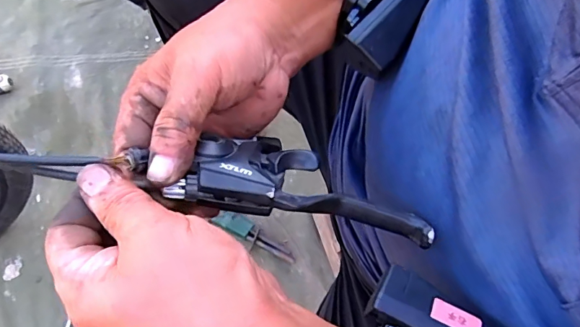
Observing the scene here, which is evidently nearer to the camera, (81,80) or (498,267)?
(498,267)

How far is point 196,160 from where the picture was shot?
0.23 meters

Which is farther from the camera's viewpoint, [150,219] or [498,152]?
[498,152]

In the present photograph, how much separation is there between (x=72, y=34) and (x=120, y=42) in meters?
0.12

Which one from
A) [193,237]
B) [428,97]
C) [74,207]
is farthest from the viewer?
[428,97]

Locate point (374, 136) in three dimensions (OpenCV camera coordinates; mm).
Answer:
(54, -17, 288)

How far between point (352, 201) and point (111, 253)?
0.13 meters

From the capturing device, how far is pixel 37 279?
29.64 inches

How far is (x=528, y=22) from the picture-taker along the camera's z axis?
20.1 centimetres

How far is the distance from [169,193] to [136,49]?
2.774ft

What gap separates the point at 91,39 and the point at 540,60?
1.04m

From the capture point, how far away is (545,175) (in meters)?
0.20

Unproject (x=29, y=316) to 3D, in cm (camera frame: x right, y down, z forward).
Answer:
(-45.1, 26.5, 73.2)

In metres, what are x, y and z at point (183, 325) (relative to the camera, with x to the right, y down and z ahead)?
(-0.041, 0.062, 0.163)

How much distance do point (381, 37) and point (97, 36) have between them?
94.3 cm

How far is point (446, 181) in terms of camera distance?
23.7 centimetres

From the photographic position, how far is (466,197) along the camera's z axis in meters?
0.23

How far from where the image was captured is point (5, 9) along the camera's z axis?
1.03 metres

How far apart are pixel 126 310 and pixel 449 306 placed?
15.4cm

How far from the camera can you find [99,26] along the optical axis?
104.1 cm

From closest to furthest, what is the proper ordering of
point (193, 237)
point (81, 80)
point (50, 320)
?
point (193, 237) < point (50, 320) < point (81, 80)

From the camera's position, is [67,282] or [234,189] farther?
[234,189]

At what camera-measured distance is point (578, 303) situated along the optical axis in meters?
0.18
